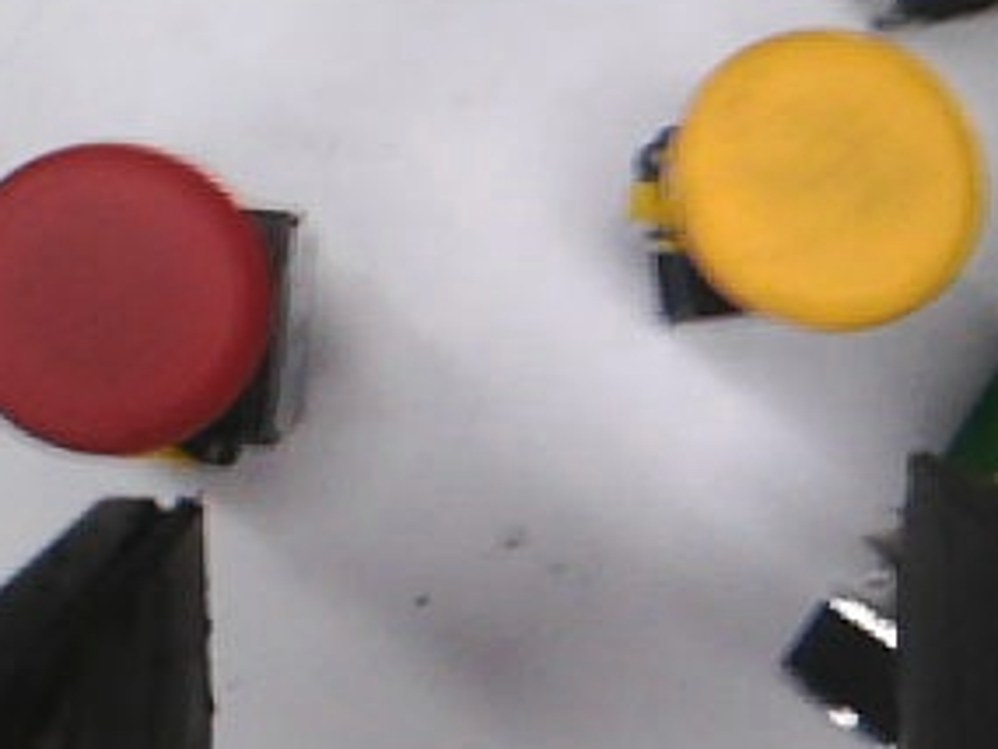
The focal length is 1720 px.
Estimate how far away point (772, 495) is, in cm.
27.9
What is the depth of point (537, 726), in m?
0.27
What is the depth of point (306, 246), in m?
0.28
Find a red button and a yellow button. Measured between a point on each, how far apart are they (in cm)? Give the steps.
Red button: at (106, 274), depth ≈ 20.5 cm
Yellow button: at (821, 176), depth ≈ 21.1 cm
Difference in the image plane ≈ 8.7 cm
Depth difference = 21.1 - 20.5 = 0.6 cm
Distance = √(difference in the image plane² + depth difference²) = √(8.7² + 0.6²) = 8.7 cm
